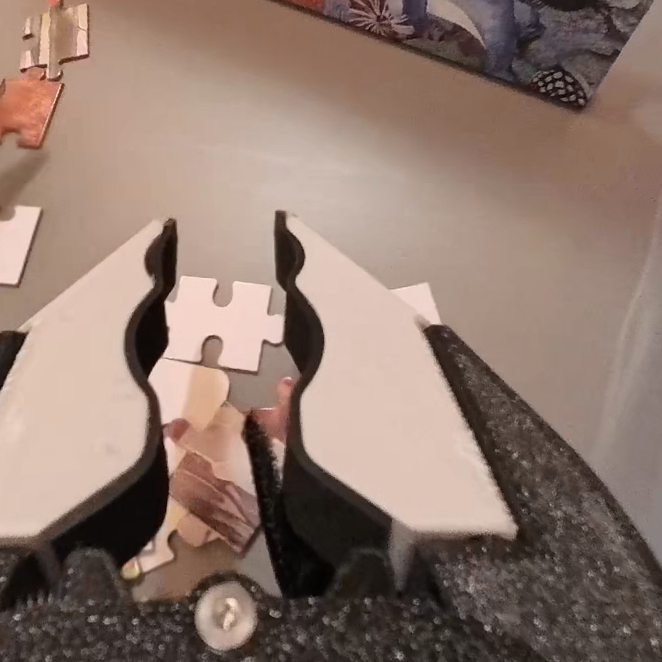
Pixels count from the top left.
pixel (103, 484) camera range (cm):
7
pixel (1, 324) camera range (cm):
19
pixel (148, 205) camera range (cm):
20
pixel (546, 204) camera range (cm):
20
pixel (422, 257) camera range (cm):
19
pixel (335, 190) camera range (cm):
20
pixel (308, 389) camera range (cm):
8
